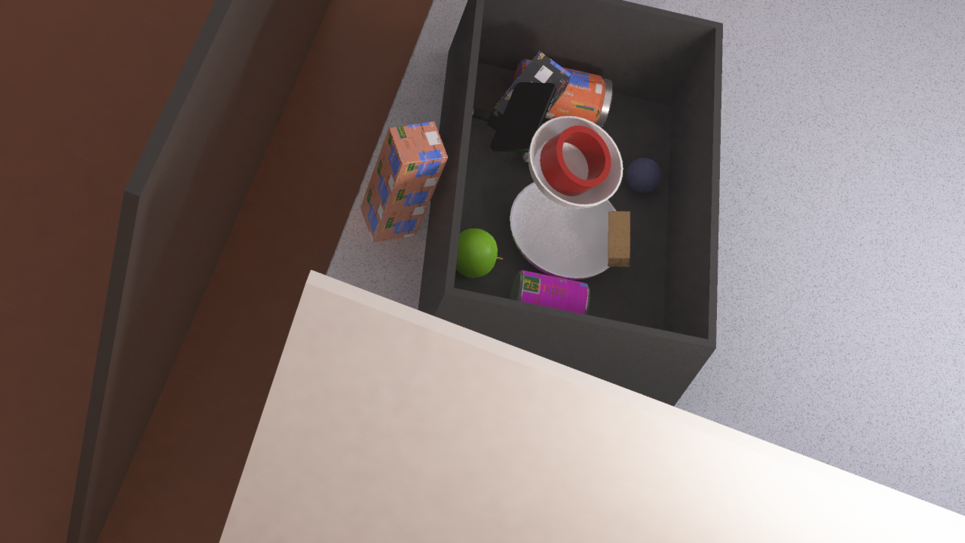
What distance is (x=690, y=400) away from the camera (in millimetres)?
2989

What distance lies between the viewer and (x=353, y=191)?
414.3 centimetres

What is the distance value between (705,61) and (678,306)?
1.366 feet

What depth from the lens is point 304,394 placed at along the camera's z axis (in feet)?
8.622

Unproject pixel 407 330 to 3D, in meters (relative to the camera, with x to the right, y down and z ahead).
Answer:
(-0.094, 0.074, 2.428)

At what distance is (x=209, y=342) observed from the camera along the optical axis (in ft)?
12.721

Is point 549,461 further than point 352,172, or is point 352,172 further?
point 352,172

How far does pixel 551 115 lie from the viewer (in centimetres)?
315.1

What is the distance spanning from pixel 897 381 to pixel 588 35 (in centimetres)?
74.2

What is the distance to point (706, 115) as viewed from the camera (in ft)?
9.985

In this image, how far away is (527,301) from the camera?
9.605 ft

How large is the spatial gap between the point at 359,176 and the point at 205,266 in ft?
1.860

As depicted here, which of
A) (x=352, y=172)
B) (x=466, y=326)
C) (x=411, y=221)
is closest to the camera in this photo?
(x=466, y=326)

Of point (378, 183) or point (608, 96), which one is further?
point (608, 96)

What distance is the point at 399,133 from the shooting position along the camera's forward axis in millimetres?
2836

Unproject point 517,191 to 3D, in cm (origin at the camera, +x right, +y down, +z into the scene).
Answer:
(5.6, -12.7, 310.5)

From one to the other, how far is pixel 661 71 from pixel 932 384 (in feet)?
2.194
